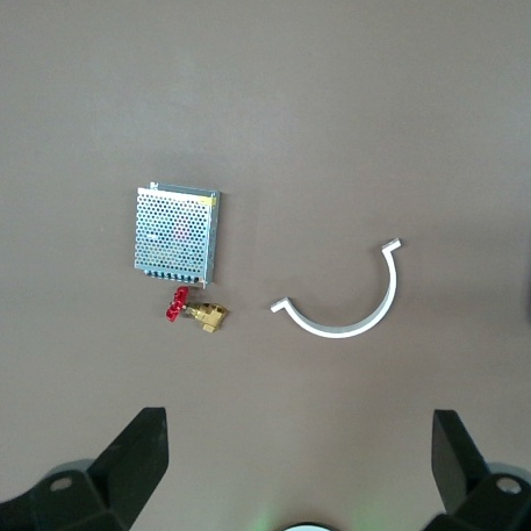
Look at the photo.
As the image shows it, is the perforated metal box located at [176, 217] left or right of the white curved clip? left
I'm curious, is the perforated metal box located at [176, 217] narrower than 8 inches? yes
Picture-wise, does getting the white curved clip to the perforated metal box located at [176, 217] require moving it down or up? up
